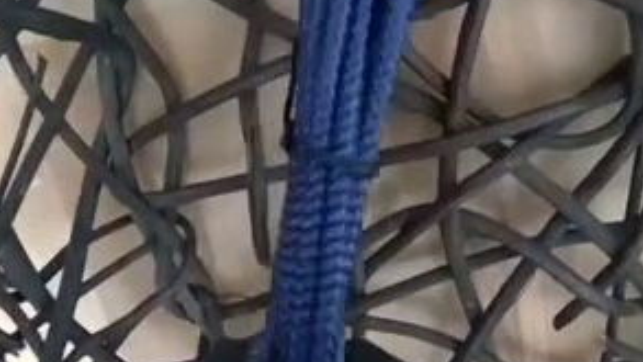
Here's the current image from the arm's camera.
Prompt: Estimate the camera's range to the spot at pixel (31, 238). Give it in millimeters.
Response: 153 mm

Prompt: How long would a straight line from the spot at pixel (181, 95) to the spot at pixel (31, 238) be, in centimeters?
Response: 4.8 cm

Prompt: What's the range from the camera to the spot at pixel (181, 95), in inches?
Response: 5.7 in

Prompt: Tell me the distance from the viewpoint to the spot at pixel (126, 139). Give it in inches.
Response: 5.8 in

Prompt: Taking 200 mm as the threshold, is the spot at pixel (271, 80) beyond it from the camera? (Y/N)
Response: N

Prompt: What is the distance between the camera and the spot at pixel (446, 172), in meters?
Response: 0.152 m

